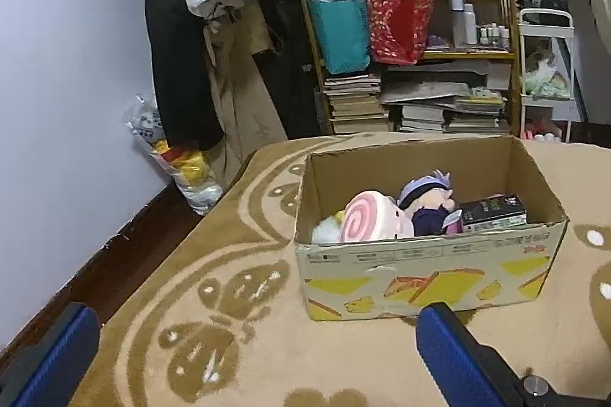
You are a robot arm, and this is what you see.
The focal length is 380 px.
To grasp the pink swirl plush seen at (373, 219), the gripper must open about 0.057 m.
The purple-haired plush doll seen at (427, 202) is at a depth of 0.347 m.
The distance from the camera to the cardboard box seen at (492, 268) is 0.280 m.
